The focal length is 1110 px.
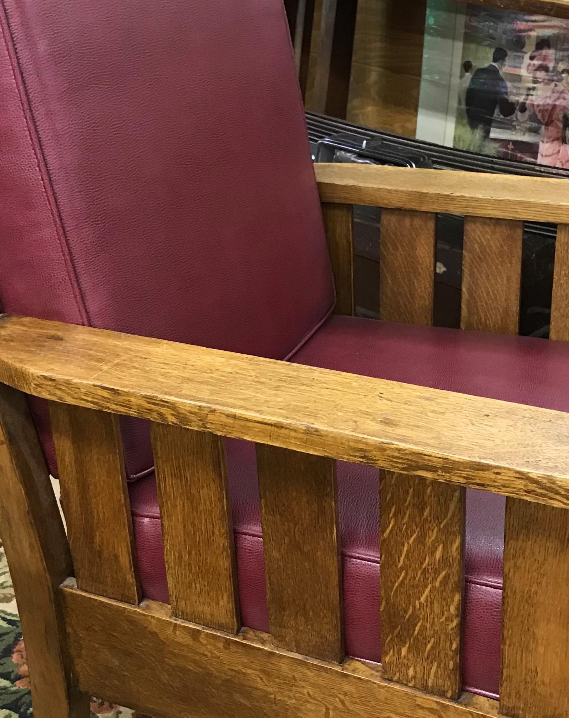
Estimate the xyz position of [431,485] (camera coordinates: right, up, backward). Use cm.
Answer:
(11, -9, -80)

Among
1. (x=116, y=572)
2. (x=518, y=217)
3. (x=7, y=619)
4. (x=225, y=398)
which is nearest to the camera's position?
(x=225, y=398)

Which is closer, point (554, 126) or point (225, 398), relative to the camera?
point (225, 398)

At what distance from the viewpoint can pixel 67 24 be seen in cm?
93

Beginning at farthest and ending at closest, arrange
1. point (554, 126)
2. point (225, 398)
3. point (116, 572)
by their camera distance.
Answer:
point (554, 126), point (116, 572), point (225, 398)

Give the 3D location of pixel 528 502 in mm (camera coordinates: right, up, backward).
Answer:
(170, -100, -771)

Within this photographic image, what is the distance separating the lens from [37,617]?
3.49 ft

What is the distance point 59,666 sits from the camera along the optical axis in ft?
3.54

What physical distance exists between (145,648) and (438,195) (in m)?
0.57

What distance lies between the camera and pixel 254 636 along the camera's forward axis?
3.16 feet

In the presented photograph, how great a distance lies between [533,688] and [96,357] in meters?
0.43

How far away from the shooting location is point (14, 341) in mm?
928

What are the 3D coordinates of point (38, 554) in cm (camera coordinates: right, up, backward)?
(-23, -18, -103)

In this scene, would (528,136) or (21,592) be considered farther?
(528,136)

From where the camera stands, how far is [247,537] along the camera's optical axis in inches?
36.6

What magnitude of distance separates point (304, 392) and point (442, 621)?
21 cm

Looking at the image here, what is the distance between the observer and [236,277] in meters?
1.10

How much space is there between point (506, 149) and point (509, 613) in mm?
1355

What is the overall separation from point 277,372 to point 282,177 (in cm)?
39

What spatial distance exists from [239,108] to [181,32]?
10cm

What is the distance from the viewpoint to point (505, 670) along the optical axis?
846 mm

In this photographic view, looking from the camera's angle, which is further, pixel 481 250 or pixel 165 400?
pixel 481 250

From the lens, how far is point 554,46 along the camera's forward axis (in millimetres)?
1901
